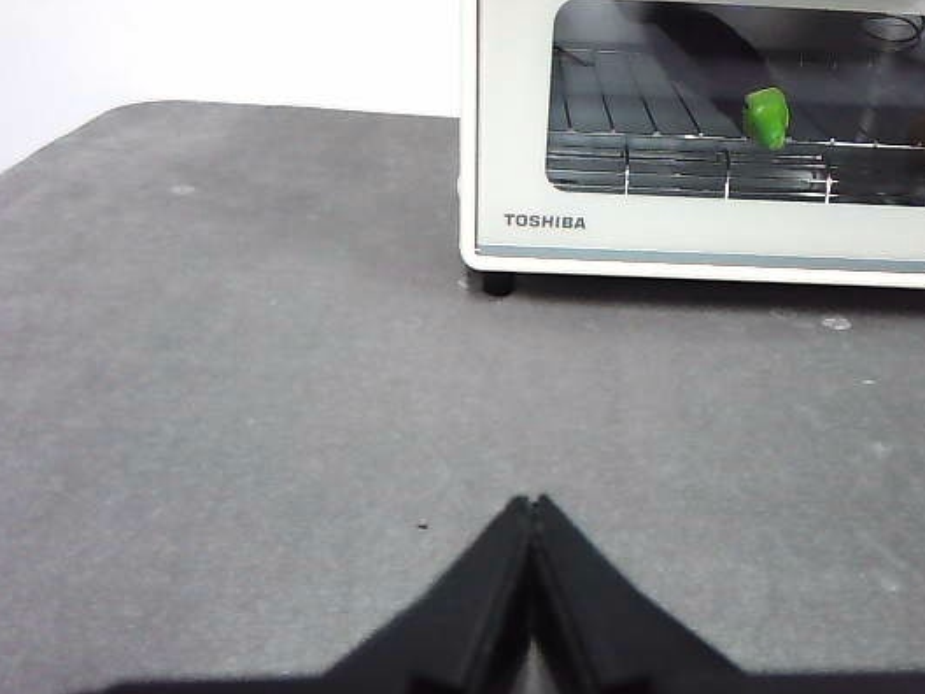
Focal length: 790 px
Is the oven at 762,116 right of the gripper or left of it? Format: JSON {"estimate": "right"}
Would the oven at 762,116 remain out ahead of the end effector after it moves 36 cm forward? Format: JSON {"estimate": false}
